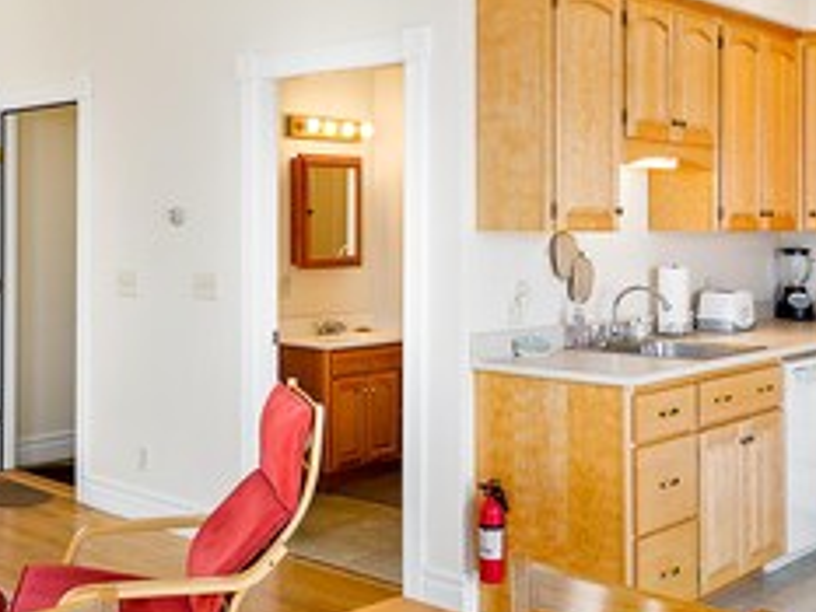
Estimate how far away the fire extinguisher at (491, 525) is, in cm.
422.5
